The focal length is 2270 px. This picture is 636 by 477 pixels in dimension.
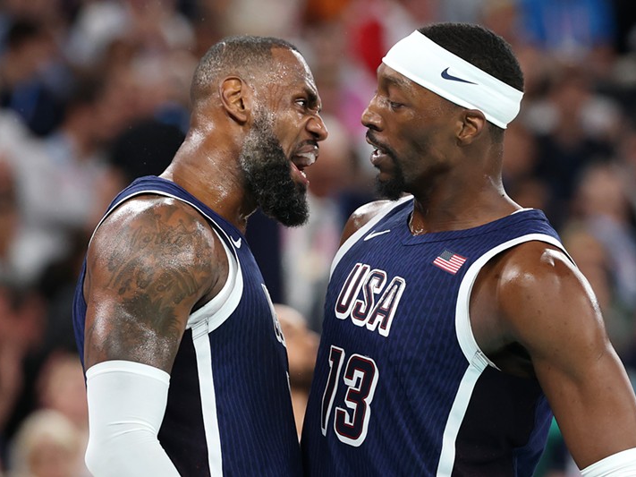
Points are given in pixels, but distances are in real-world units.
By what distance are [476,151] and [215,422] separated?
4.29 ft

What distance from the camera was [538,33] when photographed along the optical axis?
2271 centimetres

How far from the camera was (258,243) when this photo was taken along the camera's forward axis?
1326cm

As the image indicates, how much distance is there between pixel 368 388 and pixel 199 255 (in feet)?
3.10

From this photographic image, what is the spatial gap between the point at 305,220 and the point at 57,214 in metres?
7.60

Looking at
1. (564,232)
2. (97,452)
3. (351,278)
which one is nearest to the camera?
(97,452)

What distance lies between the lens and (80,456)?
1219 centimetres

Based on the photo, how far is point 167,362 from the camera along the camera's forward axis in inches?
255

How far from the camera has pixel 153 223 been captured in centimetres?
665

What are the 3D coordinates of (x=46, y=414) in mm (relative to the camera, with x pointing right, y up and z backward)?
(-1467, -951, -12222)

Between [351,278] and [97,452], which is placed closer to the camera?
[97,452]

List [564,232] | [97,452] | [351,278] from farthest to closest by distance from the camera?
[564,232] > [351,278] > [97,452]

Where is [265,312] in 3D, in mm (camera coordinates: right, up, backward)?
(-172, -242, -7394)

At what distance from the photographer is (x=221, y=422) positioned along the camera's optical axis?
7069 mm

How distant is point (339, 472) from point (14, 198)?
8121 millimetres

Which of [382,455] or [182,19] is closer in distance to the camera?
[382,455]

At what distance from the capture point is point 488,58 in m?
7.50

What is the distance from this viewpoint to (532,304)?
660 centimetres

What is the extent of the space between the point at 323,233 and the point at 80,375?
123 inches

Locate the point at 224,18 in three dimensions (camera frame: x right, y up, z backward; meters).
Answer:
(-0.79, 1.88, -19.33)

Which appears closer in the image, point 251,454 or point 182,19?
point 251,454

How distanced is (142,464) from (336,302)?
1.53 metres

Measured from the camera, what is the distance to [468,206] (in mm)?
7513
